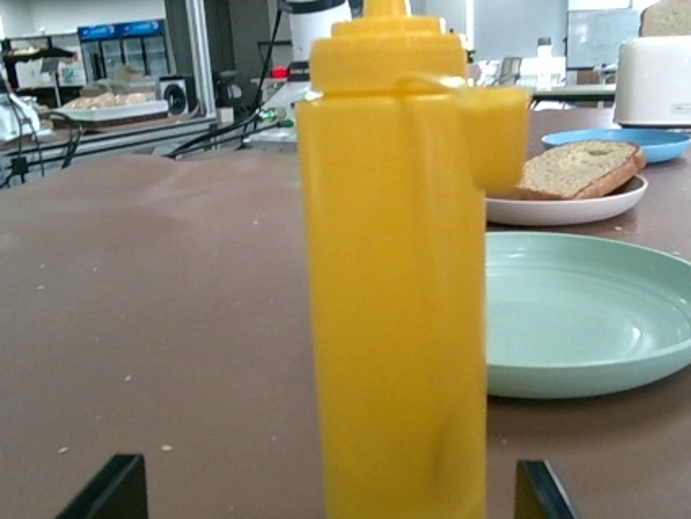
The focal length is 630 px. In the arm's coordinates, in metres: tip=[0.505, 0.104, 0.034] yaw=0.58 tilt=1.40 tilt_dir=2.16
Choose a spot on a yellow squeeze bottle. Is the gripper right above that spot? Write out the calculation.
Yellow squeeze bottle: at (404, 146)
Going straight down, the gripper lands at: (338, 473)
Offset right in the image ≈ 0.021 m
Offset up in the image ≈ -0.006 m (as if seen from straight overhead; perspective puts the point's pixel above the landing spot)
Image right, in the arm's axes = (cos(yaw), sin(yaw)) = (cos(0.58), sin(0.58)) = (0.836, 0.548)
Image up, in the arm's axes = (-sin(yaw), cos(yaw)) = (-0.548, 0.836)
Move = offset right × image right + offset up × image up = 0.021 × (0.836, 0.548) + (-0.006) × (-0.548, 0.836) = (0.021, 0.006) m
Goal = tip + move = (0.505, 0.104) + (0.021, 0.006) = (0.526, 0.110) m
Distance to move = √(0.021² + 0.006²) = 0.022 m
Lined up (within 0.02 m)? 0.022 ≥ 0.02, so no
